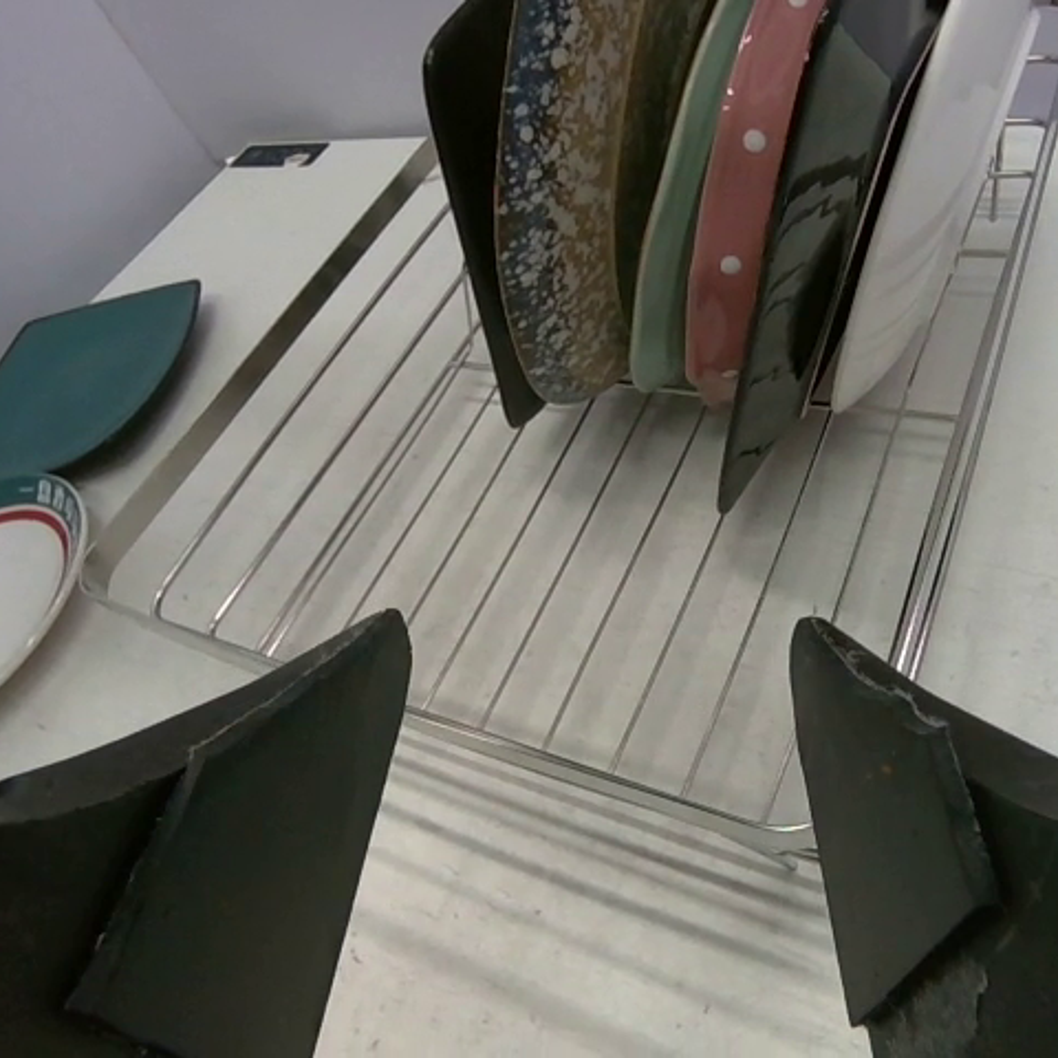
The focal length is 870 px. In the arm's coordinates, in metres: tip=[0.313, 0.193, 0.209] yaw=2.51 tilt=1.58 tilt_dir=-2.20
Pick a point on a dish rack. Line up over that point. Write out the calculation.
Dish rack: pixel (600, 622)
Spot straight below the gripper: (778, 937)
Gap right in the picture ≈ -0.064 m
Gap up in the picture ≈ 0.134 m
Picture right, in the arm's axes = (cos(yaw), sin(yaw)) = (cos(2.51), sin(2.51)) = (-0.807, 0.590)
Picture up, in the arm's axes = (-sin(yaw), cos(yaw)) = (-0.590, -0.807)
Move = gap right * picture right + gap up * picture up = -0.064 * (-0.807, 0.590) + 0.134 * (-0.590, -0.807) = (-0.027, -0.146) m
Goal = tip + move = (0.313, 0.193) + (-0.027, -0.146) = (0.286, 0.047) m
Length of the move = sqrt((-0.027)^2 + (-0.146)^2) = 0.148 m
Already lined up (within 0.02 m)? 0.148 >= 0.02, so no
